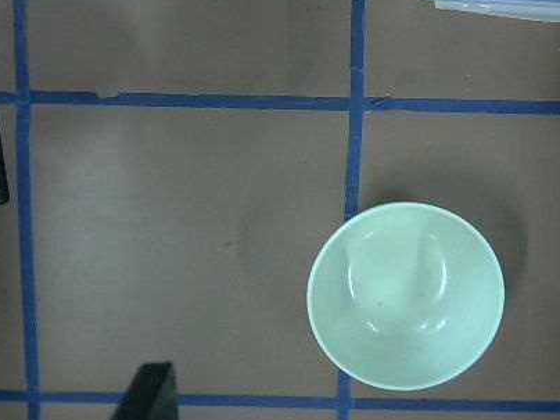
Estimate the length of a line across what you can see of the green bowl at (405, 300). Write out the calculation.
Physical span ≈ 13.5 cm
Edges: (337, 365), (473, 229)
Apparent span = √((473 - 337)² + (365 - 229)²) = 192 px
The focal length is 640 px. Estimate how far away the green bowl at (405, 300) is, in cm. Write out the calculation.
Distance = focal length · physical span / apparent span = 640 · 13.5 / 192 = 45.0 cm
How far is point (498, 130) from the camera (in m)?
0.481
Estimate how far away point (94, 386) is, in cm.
51.2
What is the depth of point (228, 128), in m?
0.480
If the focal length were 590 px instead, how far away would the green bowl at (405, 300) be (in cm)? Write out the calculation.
Distance = focal length · physical span / apparent span = 590 · 13.5 / 192 = 41.5 cm
